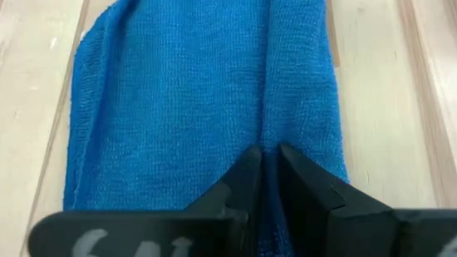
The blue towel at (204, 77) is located four centimetres from the end effector's fingertips.
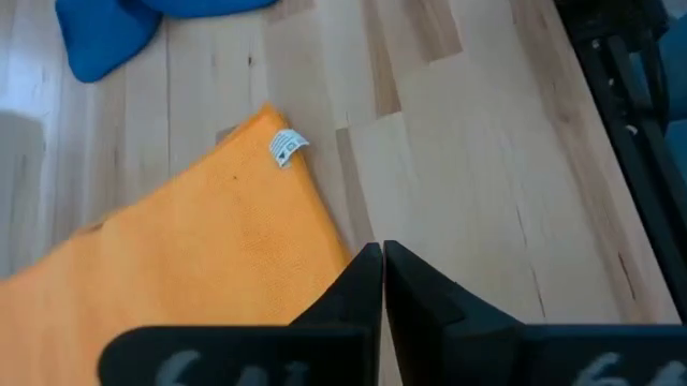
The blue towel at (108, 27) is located thirty-six centimetres from the end effector's fingertips.
